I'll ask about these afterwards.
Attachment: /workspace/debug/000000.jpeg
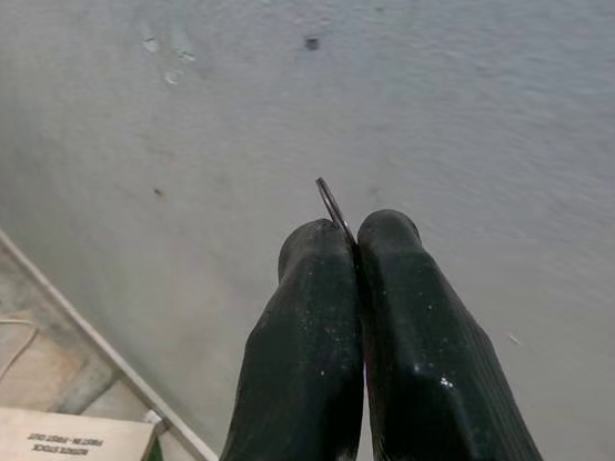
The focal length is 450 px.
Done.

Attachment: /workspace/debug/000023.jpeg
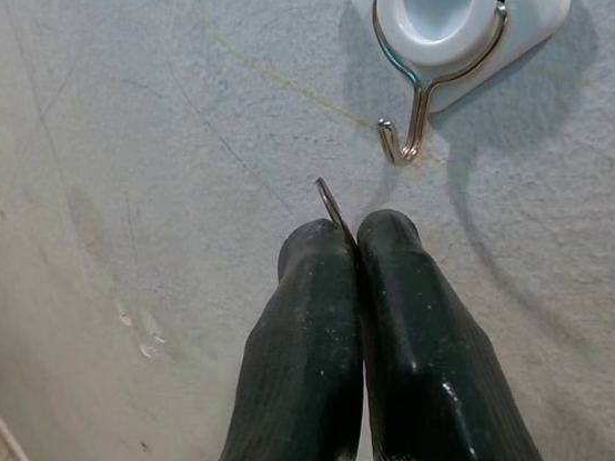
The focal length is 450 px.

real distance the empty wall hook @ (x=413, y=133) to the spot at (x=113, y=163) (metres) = 0.179
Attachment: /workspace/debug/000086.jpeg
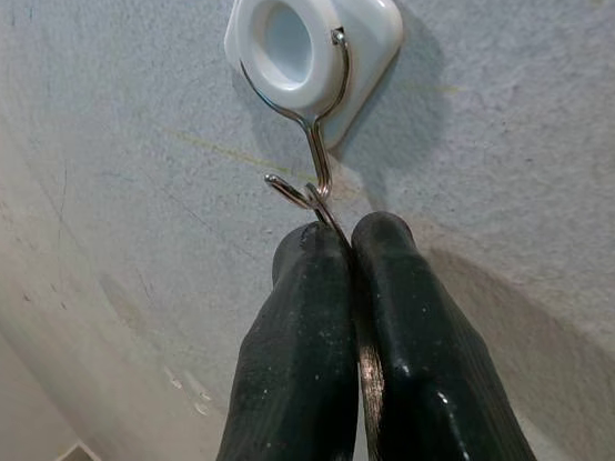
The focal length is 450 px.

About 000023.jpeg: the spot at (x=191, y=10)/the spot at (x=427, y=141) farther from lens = spot at (x=191, y=10)
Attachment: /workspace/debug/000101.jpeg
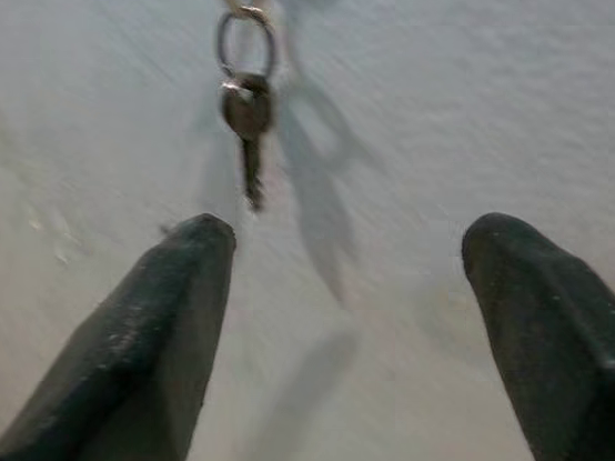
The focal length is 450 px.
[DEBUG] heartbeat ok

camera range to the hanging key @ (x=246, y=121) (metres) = 0.153
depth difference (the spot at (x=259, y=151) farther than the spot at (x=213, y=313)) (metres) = 0.080
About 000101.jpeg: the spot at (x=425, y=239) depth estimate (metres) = 0.143
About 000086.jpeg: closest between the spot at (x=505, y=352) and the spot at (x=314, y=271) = spot at (x=314, y=271)
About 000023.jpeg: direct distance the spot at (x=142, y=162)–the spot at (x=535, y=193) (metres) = 0.183
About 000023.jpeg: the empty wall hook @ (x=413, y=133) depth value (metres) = 0.128
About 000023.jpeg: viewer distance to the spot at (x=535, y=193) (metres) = 0.114
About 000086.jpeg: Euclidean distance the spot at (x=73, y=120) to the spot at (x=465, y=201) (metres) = 0.199
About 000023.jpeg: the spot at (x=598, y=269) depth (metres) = 0.111
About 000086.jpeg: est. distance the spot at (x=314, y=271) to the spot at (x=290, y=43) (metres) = 0.060
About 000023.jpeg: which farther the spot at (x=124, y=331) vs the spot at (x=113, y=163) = spot at (x=124, y=331)
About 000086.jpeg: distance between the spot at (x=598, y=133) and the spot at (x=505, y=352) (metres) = 0.063
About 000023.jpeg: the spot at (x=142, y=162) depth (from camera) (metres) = 0.227
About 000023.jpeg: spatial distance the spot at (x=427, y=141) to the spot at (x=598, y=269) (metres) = 0.055
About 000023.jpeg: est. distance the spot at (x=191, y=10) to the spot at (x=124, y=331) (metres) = 0.225
